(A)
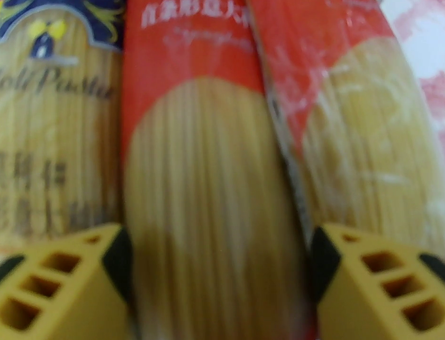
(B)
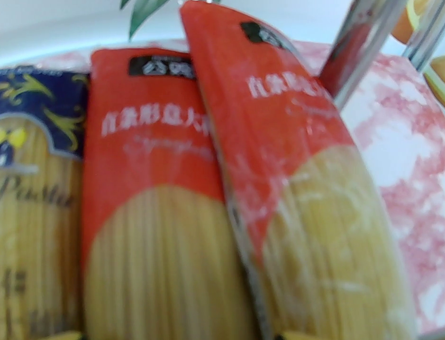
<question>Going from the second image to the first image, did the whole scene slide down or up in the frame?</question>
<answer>Up.</answer>
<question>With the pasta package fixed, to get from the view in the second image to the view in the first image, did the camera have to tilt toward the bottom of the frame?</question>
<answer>Yes.</answer>
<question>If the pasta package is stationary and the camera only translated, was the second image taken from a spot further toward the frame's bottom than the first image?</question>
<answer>No.</answer>
